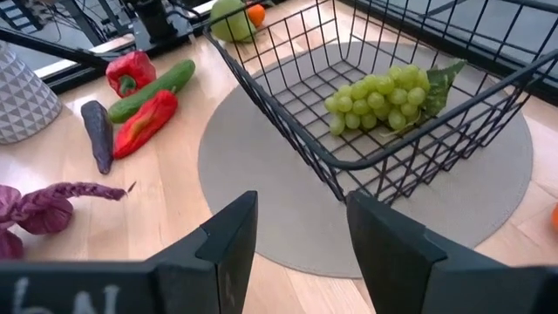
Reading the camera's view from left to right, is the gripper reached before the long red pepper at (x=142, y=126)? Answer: no
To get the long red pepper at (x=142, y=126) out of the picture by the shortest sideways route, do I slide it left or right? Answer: left
